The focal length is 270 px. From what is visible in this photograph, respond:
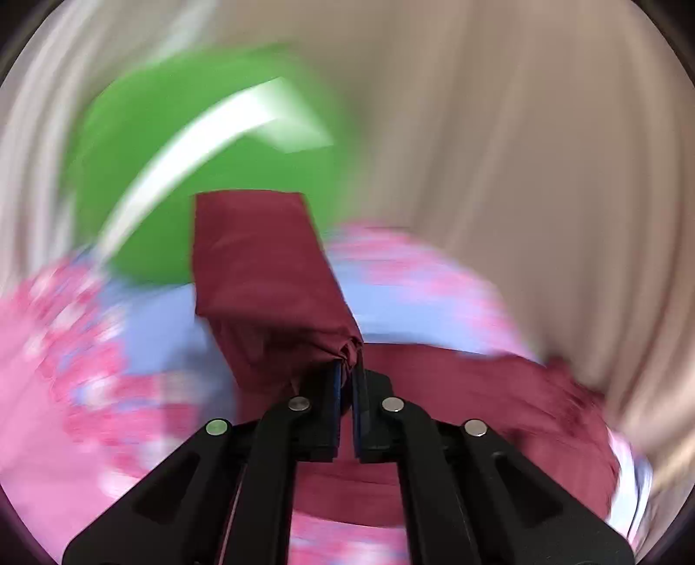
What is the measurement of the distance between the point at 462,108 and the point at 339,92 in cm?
13.8

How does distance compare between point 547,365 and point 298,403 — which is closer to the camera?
point 298,403

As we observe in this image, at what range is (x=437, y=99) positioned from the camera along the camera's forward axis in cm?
21.2

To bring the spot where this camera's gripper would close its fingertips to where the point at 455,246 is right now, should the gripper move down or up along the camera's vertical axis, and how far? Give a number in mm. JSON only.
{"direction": "up", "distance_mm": 81}

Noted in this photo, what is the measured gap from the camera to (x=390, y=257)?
0.26 m

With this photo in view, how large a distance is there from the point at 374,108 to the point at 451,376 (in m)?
0.28

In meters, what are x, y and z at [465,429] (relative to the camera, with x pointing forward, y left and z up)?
(0.064, -0.034, -0.042)

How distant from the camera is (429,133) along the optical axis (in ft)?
0.78

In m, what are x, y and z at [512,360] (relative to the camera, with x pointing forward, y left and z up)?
(0.274, -0.203, -0.093)

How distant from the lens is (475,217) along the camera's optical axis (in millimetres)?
271

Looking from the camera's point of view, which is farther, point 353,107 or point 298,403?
point 353,107

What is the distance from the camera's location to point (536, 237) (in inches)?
9.63

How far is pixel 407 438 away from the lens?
0.06 metres

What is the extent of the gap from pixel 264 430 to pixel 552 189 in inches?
12.23

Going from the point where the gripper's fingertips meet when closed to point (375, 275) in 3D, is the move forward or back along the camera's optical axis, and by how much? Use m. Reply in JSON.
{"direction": "forward", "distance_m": 0.116}

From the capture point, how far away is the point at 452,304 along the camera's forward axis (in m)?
0.25

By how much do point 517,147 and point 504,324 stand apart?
20.5 cm

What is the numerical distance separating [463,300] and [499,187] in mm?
129

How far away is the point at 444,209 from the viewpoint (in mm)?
280

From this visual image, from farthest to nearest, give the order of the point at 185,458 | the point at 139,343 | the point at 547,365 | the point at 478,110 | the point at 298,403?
1. the point at 547,365
2. the point at 478,110
3. the point at 139,343
4. the point at 298,403
5. the point at 185,458

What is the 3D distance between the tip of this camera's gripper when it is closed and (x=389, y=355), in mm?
96

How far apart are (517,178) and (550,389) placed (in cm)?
29.1

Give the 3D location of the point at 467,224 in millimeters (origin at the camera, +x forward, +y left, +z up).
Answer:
(279, -137, 70)

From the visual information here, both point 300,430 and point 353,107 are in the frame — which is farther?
point 353,107

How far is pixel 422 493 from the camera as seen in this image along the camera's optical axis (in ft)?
0.14

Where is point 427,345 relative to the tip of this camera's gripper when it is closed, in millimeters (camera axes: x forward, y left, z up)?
(102, -73, -21)

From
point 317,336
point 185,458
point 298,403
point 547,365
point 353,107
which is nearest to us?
point 185,458
